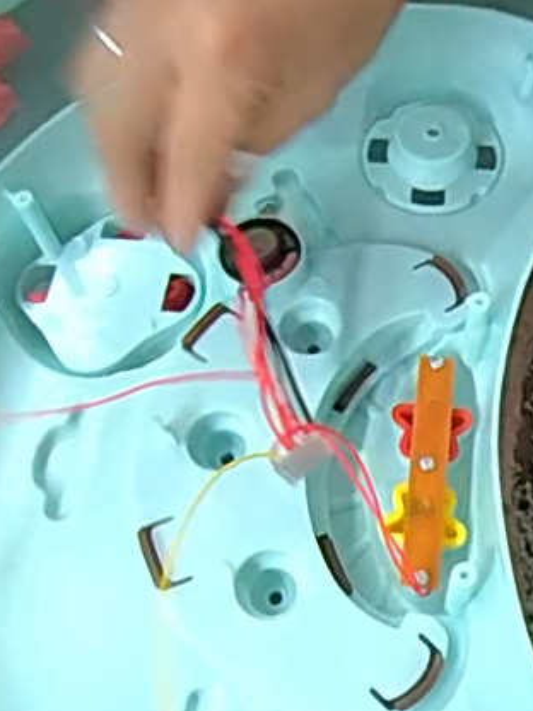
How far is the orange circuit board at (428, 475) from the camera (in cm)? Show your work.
Edge pixels: (435, 359), (422, 592)
Actual size ≈ 7.6 cm
Size in pixels = sqrt((435 - 422)^2 + (592 - 359)^2) = 233 px
Focal length ≈ 950 px
Distance from the camera = focal length * actual size / size in pixels = 950 * 7.6 / 233 = 31.0 cm
